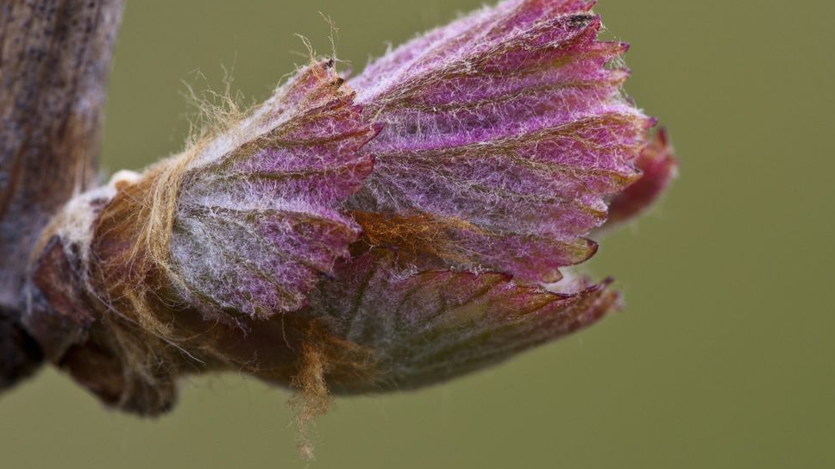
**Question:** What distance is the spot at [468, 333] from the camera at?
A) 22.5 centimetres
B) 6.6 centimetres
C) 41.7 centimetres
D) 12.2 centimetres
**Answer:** B)

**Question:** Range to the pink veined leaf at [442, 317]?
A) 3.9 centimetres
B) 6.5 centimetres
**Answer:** B)

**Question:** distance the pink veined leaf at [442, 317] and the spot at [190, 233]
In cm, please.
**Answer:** 1.1 centimetres

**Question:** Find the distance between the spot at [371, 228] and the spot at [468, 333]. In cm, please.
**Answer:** 0.6 centimetres

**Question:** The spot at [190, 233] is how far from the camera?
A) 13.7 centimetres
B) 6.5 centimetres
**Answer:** B)

